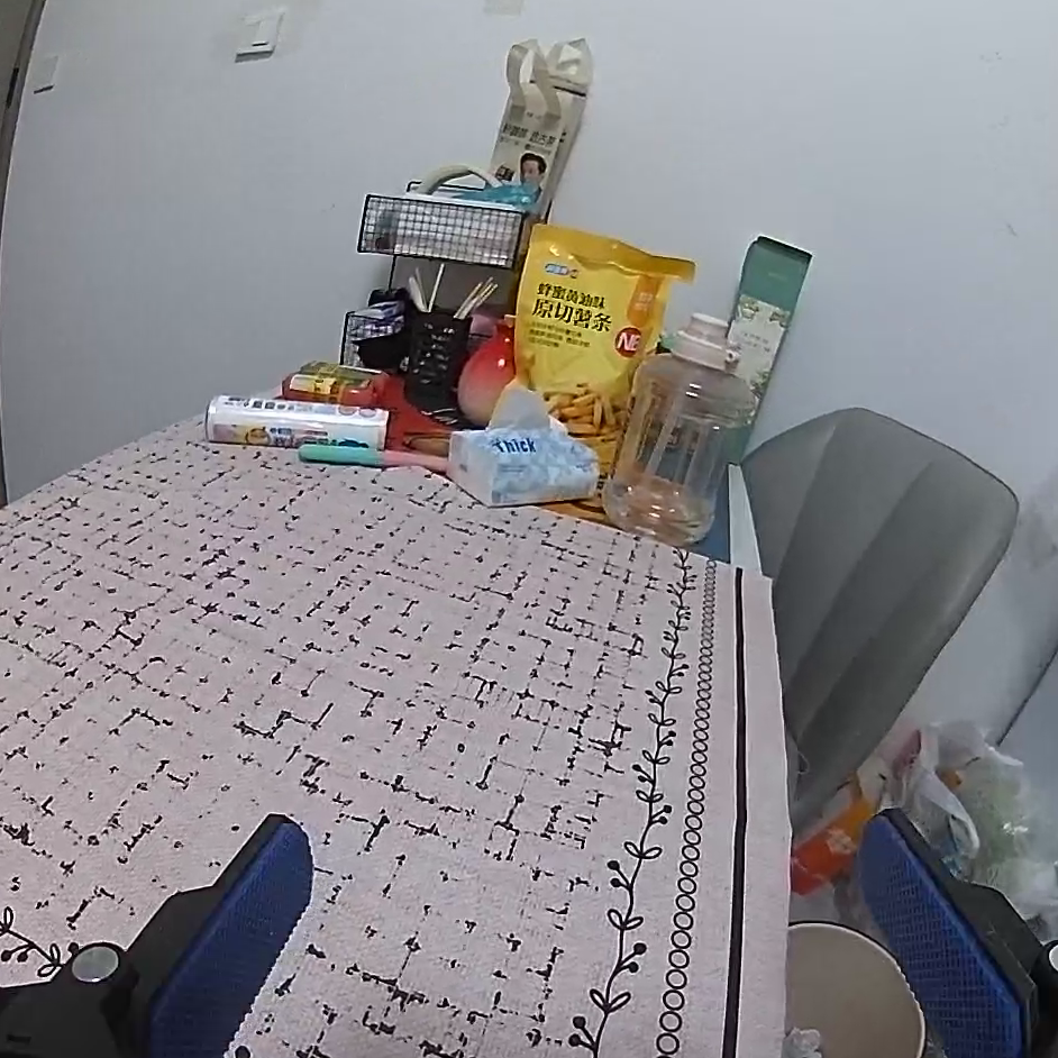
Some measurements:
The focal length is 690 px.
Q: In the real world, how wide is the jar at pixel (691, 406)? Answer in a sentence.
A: The real width of the jar at pixel (691, 406) is roughly 0.113 m.
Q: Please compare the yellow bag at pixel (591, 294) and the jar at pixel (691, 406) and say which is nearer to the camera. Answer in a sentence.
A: Of the yellow bag at pixel (591, 294) and the jar at pixel (691, 406), the camera is closer to the jar.
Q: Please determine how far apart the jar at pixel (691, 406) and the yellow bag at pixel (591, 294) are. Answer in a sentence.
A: The estimated distance from the yellow bag at pixel (591, 294) to the jar at pixel (691, 406) is 0.242 m.
